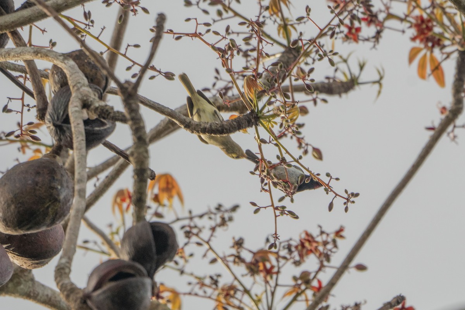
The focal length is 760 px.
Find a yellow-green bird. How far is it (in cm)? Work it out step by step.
Location: (209, 115)
Edge pixels: (179, 75), (235, 158)
Span in the image = √((235 - 179)² + (158 - 75)²) = 100 px
Physical span ≈ 11.0 cm
Depth = focal length × physical span / span in the image = 760 × 11.0 / 100 = 83.6 cm
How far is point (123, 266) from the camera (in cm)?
41.5
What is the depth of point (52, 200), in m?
0.493
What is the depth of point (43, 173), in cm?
49.4
